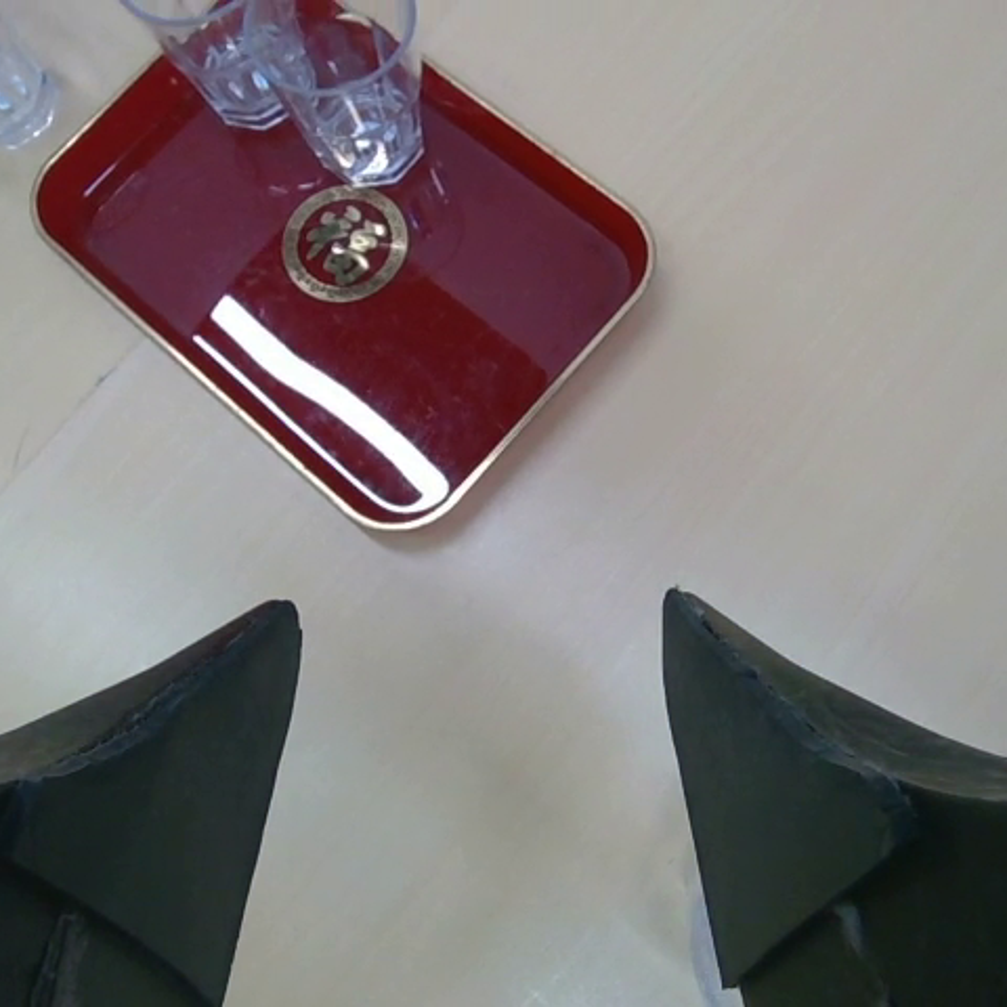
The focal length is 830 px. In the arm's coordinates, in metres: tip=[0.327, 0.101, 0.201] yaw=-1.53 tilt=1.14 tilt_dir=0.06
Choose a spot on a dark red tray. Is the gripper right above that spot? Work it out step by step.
Dark red tray: pixel (389, 368)
Spot straight below the gripper: (524, 678)
Error right in the picture ≈ -0.054 m
Error up in the picture ≈ 0.127 m
Picture right, in the arm's axes = (cos(yaw), sin(yaw)) = (cos(-1.53), sin(-1.53)) = (0.041, -0.999)
Picture up, in the arm's axes = (-sin(yaw), cos(yaw)) = (0.999, 0.041)
Move = error right × picture right + error up × picture up = -0.054 × (0.041, -0.999) + 0.127 × (0.999, 0.041) = (0.125, 0.059) m
New position = tip + move = (0.327, 0.101) + (0.125, 0.059) = (0.452, 0.160) m
Distance to move = √(0.125² + 0.059²) = 0.138 m
Lined up (within 0.02 m)? 0.138 ≥ 0.02, so no
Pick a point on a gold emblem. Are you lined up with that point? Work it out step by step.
Gold emblem: pixel (347, 240)
Spot straight below the gripper: (524, 678)
Error right in the picture ≈ -0.072 m
Error up in the picture ≈ 0.187 m
Picture right, in the arm's axes = (cos(yaw), sin(yaw)) = (cos(-1.53), sin(-1.53)) = (0.041, -0.999)
Picture up, in the arm's axes = (-sin(yaw), cos(yaw)) = (0.999, 0.041)
Move = error right × picture right + error up × picture up = -0.072 × (0.041, -0.999) + 0.187 × (0.999, 0.041) = (0.184, 0.080) m
New position = tip + move = (0.327, 0.101) + (0.184, 0.080) = (0.511, 0.181) m
Distance to move = √(0.184² + 0.080²) = 0.201 m
Lined up (within 0.02 m)? 0.201 ≥ 0.02, so no
